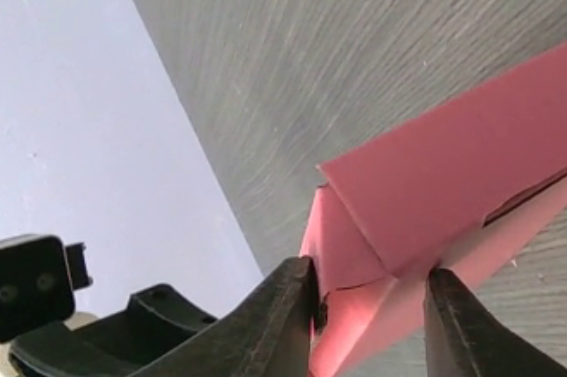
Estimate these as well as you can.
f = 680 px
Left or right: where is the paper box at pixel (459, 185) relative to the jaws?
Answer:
Pretty sure it's right.
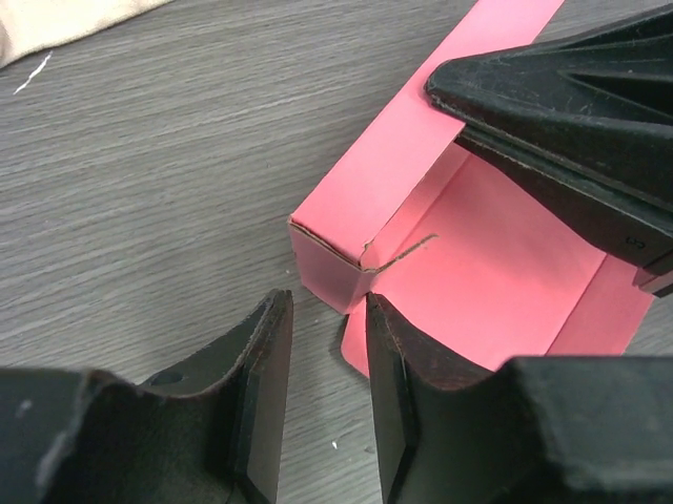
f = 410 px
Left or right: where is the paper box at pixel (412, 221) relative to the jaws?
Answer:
Pretty sure it's right.
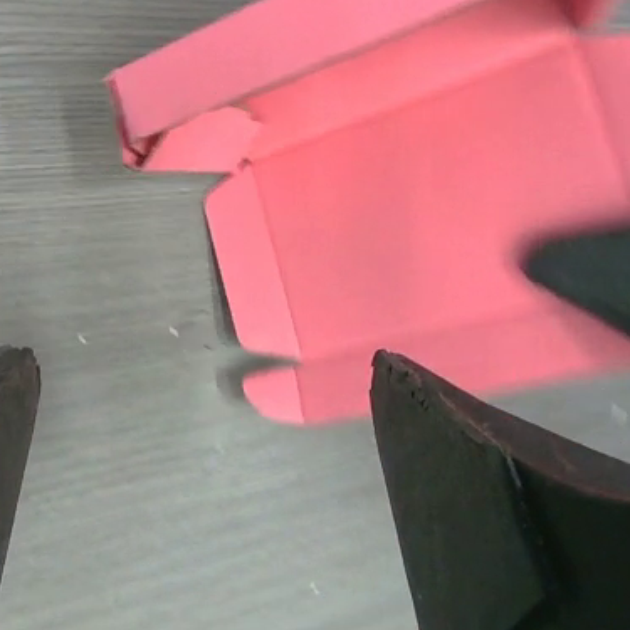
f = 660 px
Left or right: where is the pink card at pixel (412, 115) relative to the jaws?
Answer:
Pretty sure it's right.
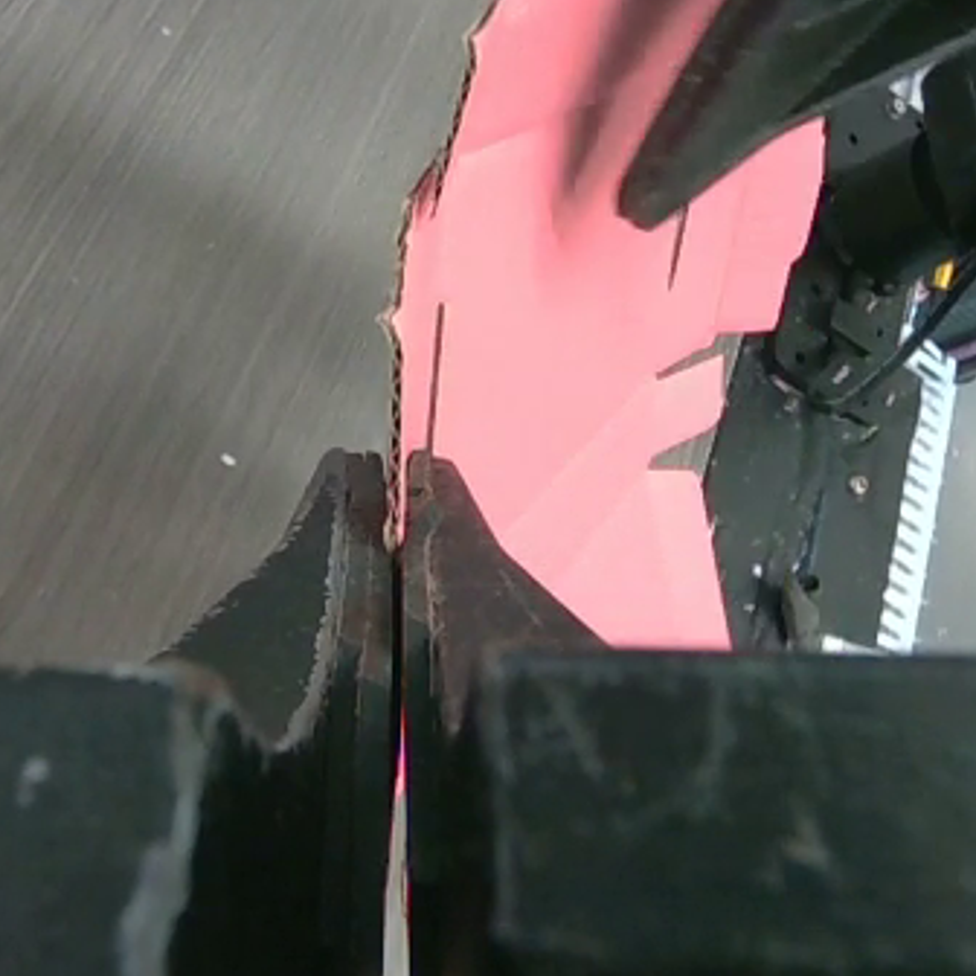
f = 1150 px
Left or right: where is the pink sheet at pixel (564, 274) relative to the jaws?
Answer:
Pretty sure it's right.
